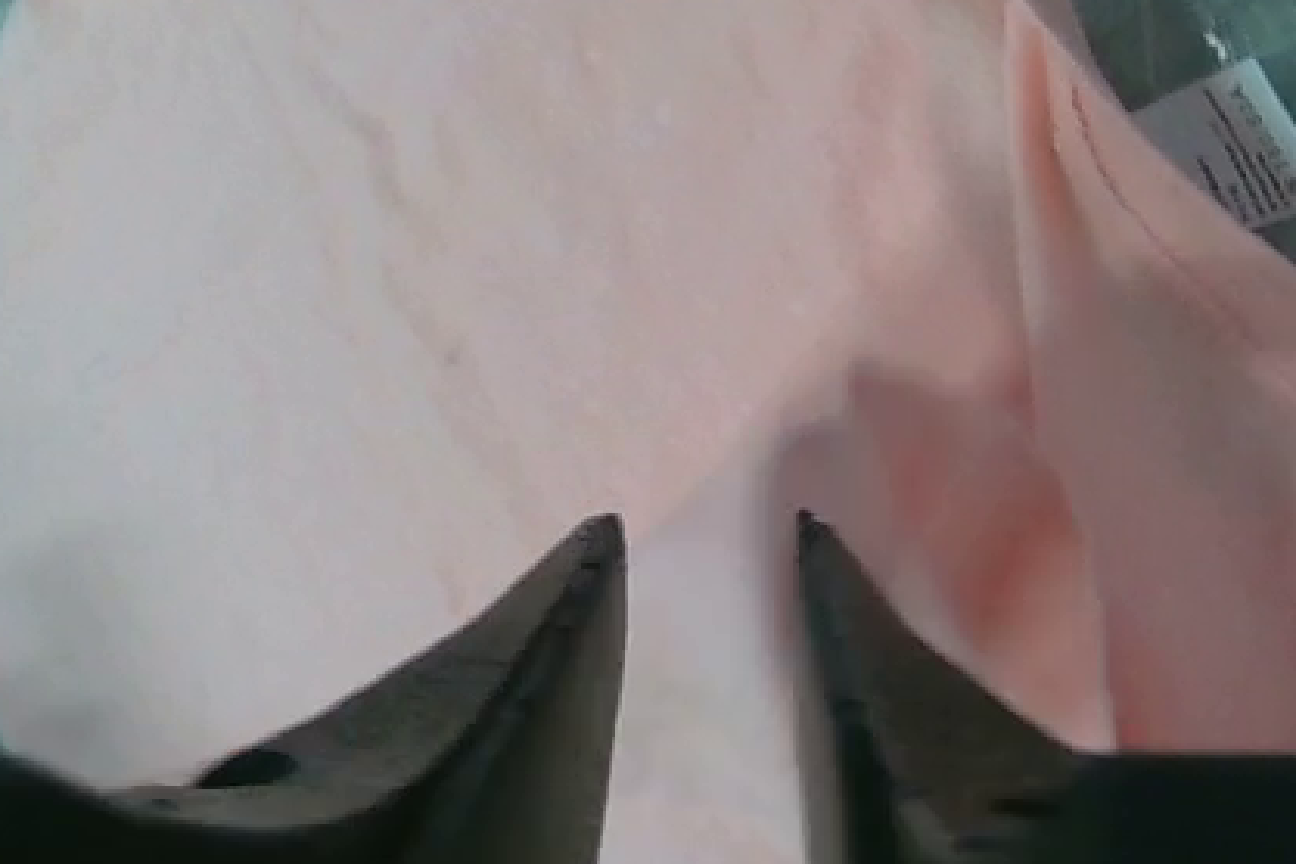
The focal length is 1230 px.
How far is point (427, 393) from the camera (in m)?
0.321
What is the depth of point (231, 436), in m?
0.386
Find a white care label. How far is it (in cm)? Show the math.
Position in the image: (1226, 128)
Edges: (1193, 84), (1273, 221)
Span in pixels = sqrt((1273 - 1193)^2 + (221 - 84)^2) = 159 px
True span: about 2.5 cm
Depth = focal length * true span / span in pixels = 1230 * 2.5 / 159 = 19.3 cm
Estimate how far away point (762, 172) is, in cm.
23.8
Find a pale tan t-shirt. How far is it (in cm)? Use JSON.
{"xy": [520, 119], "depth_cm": 27.2}
